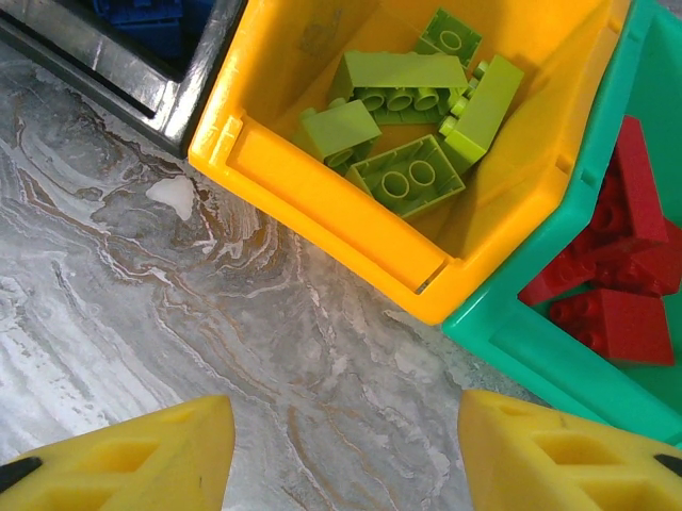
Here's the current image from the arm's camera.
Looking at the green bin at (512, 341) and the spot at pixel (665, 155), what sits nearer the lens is the green bin at (512, 341).
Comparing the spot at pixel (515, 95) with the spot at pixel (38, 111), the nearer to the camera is the spot at pixel (38, 111).
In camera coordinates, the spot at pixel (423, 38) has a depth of 8.9 inches.
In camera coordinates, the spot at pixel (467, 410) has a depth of 3.5 inches.
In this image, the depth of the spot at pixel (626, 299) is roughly 7.6 inches.
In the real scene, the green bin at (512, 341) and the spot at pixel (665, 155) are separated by 6.1 inches, point to point.
